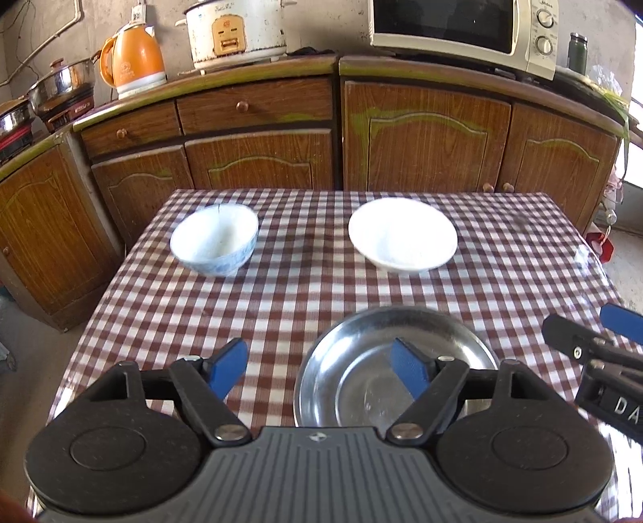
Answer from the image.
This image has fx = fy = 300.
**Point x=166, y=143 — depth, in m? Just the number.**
0.640

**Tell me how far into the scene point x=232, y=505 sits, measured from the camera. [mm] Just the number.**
40

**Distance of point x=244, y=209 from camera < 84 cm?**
yes

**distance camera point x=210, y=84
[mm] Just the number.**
530

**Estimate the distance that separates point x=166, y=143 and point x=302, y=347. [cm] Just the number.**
63.5

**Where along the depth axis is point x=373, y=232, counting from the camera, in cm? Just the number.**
43.1

